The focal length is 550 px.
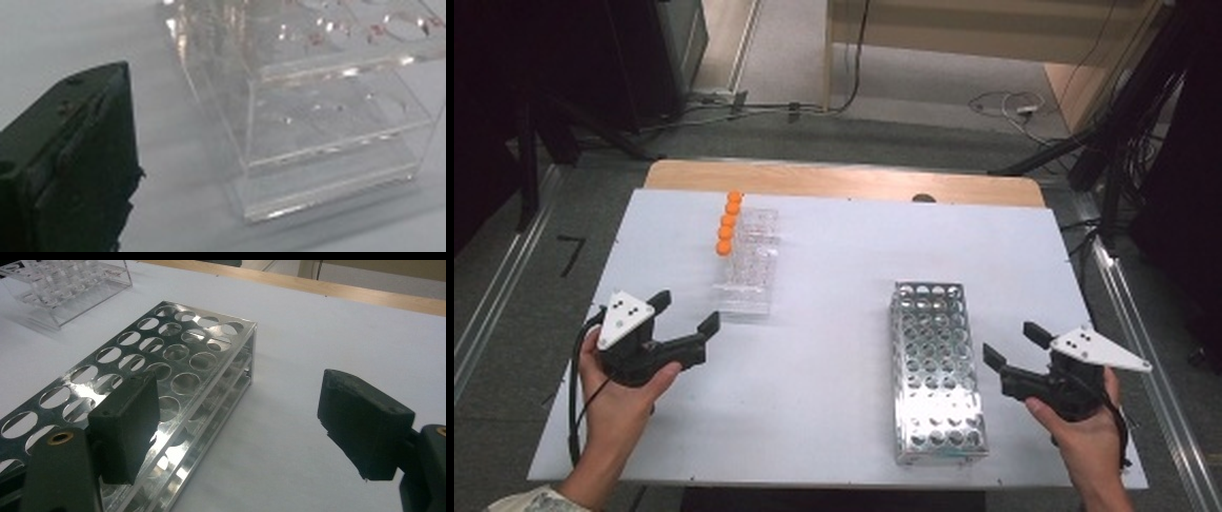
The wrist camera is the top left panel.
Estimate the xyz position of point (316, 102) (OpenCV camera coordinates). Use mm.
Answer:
(35, -9, 203)

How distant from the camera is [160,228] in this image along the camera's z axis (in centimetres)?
21.1

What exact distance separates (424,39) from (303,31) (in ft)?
0.141

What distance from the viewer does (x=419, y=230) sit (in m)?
0.211

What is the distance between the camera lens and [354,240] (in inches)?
8.20

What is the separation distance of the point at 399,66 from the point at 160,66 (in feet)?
0.431

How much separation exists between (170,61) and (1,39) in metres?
0.085

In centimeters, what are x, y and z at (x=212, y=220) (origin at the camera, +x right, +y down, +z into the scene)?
(-0.3, 3.6, 21.4)

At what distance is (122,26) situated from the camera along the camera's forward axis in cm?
29.8

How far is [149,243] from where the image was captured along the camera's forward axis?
20.7 centimetres

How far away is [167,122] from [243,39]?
0.261 ft

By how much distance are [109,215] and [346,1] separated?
5.63 inches

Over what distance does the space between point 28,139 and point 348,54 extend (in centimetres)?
12.6

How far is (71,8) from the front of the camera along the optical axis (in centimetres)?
30.8

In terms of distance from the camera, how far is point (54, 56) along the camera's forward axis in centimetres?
27.9

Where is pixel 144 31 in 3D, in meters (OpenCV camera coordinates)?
(-0.041, -0.051, 0.296)

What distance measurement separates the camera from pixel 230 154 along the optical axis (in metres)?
0.212

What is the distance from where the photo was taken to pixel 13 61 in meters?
0.275
